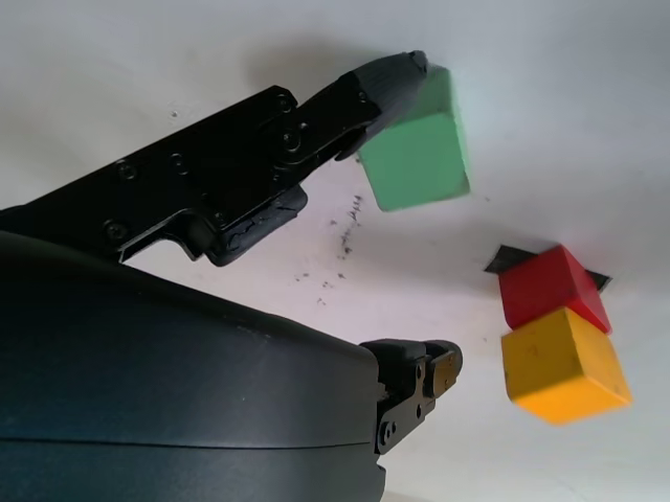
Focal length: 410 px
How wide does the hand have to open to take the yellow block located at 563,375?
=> about 70 millimetres
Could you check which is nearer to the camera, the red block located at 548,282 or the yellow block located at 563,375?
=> the yellow block
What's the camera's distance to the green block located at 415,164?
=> about 194 millimetres
